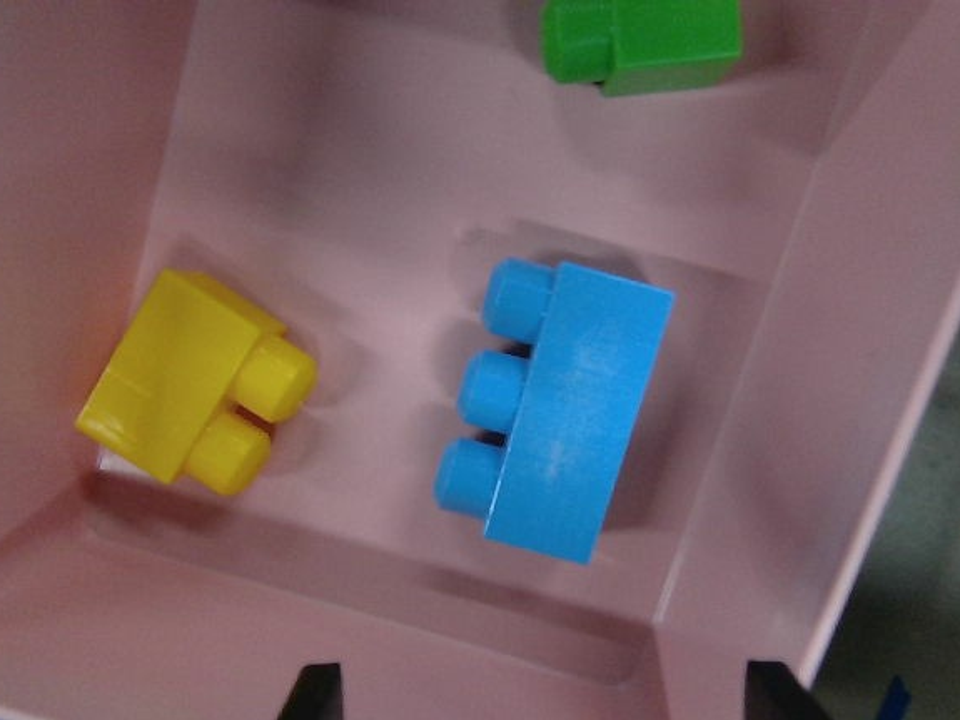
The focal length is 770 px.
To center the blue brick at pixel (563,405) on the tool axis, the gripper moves 0.4 in to the right and 1.8 in up.
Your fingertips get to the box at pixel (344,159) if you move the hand 2.5 in to the left, 5.1 in up and 5.0 in forward.
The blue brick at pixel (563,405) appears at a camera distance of 9.9 in.
